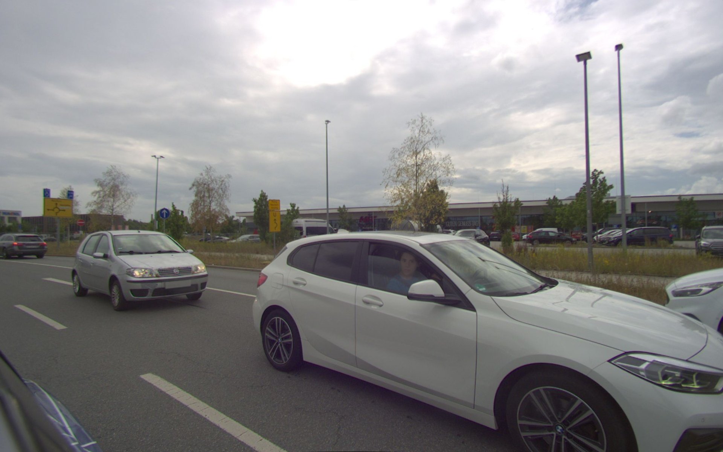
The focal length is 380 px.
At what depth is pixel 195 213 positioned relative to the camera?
28.8 metres

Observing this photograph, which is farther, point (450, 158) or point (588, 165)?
point (450, 158)

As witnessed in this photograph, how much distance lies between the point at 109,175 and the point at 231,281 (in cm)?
3465

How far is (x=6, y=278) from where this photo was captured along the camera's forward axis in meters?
12.5

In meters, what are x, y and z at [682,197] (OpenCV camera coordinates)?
(46.92, -3.79, 53.93)

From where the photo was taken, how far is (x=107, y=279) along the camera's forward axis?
7048mm

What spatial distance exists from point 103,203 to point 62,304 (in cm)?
3568

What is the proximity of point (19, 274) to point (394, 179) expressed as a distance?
15.6 metres

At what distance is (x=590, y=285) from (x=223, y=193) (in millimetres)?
29583

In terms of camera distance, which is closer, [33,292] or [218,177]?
[33,292]

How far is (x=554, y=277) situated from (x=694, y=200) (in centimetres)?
6593

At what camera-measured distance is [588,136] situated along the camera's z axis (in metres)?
12.7

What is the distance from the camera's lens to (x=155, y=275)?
265 inches

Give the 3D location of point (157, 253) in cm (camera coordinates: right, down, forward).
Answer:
(-462, 65, 875)

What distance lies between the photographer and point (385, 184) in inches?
725

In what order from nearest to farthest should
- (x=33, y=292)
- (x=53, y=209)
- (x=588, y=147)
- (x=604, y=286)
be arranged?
(x=604, y=286), (x=33, y=292), (x=588, y=147), (x=53, y=209)

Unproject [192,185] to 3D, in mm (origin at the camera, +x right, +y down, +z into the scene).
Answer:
(-12711, -2978, 29253)

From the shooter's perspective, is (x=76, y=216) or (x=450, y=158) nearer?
(x=450, y=158)

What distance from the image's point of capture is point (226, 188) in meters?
30.3

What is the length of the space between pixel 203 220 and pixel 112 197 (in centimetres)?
1440

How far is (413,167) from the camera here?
18358mm

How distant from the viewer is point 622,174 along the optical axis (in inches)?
733

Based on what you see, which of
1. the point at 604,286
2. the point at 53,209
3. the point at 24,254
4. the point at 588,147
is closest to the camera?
the point at 604,286
